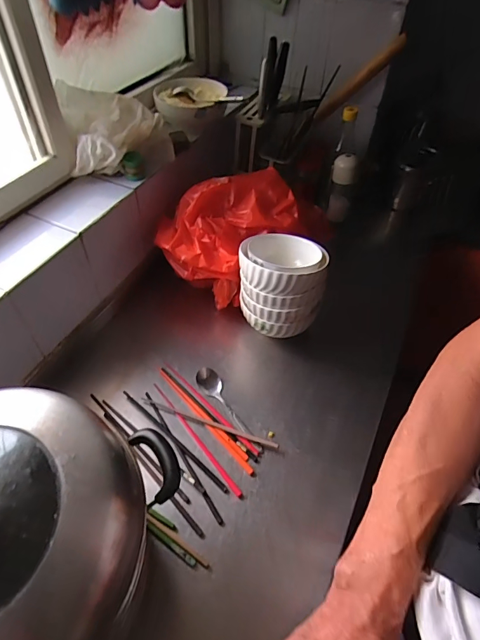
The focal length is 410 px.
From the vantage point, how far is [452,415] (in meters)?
0.357

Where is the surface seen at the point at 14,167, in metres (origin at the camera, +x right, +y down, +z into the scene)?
(-0.412, -0.278, 0.743)

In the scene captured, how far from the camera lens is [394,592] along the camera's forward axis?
0.326 m

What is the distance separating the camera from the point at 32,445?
15.36 inches

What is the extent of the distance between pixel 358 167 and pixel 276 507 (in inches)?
30.07

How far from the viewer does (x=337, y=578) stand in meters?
0.354

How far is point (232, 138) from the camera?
944 millimetres

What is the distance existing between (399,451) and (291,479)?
275mm

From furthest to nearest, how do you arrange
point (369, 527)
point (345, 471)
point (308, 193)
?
1. point (308, 193)
2. point (345, 471)
3. point (369, 527)

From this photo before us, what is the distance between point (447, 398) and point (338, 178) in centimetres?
71.2

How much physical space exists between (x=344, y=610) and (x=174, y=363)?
19.57 inches

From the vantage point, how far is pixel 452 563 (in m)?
0.314

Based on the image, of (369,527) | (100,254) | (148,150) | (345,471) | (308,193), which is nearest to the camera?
(369,527)

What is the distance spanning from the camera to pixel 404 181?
102.5cm

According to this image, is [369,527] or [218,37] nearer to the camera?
[369,527]

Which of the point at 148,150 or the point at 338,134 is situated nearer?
the point at 148,150

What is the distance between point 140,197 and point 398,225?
68.5cm

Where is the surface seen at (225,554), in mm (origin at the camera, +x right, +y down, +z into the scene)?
(-19, 316, 548)

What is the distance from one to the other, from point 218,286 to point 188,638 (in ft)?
1.762

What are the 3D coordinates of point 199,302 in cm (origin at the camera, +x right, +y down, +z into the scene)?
(-8.4, -3.6, 84.8)

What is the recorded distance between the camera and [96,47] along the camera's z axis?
757mm

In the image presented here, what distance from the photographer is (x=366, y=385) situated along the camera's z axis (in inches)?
29.15
